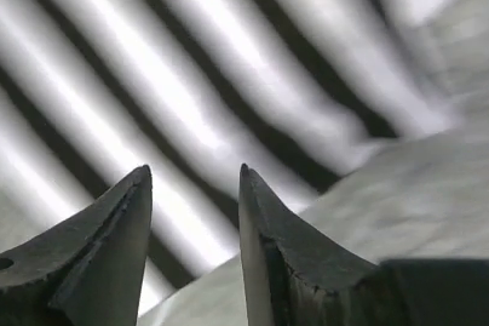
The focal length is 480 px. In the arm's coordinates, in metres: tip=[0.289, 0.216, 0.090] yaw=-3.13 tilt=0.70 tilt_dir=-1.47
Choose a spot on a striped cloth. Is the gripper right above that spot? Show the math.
Striped cloth: pixel (141, 3)
Spot straight below the gripper: (213, 129)
Offset right in the picture ≈ -0.033 m
Offset up in the picture ≈ 0.059 m
Picture right, in the arm's axes = (cos(yaw), sin(yaw)) = (cos(-3.13), sin(-3.13)) = (-1.000, -0.012)
Picture up, in the arm's axes = (-sin(yaw), cos(yaw)) = (0.012, -1.000)
Move = offset right × picture right + offset up × picture up = -0.033 × (-1.000, -0.012) + 0.059 × (0.012, -1.000) = (0.034, -0.059) m
Target = tip + move = (0.289, 0.216) + (0.034, -0.059) = (0.323, 0.157) m
Length of the move = √(0.034² + (-0.059)²) = 0.068 m
Lined up (within 0.02 m)? 0.068 ≥ 0.02, so no
